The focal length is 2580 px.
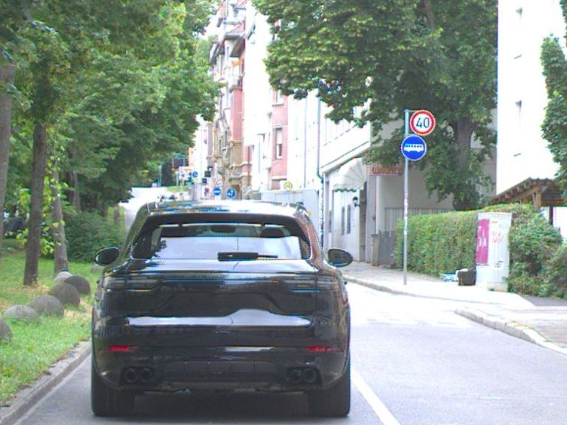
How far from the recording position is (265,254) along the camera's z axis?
18625mm

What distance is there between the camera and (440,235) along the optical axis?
247 ft

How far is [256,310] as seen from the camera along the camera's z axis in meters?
18.6

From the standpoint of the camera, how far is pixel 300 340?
1849 centimetres

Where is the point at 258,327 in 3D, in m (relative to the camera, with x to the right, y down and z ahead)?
(-0.18, 0.82, 18.46)

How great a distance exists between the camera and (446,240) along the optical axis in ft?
241

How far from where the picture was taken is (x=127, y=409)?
62.9ft

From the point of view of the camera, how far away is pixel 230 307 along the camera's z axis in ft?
60.8

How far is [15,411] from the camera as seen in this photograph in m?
18.8

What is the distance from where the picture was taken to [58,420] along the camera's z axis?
19.2 meters
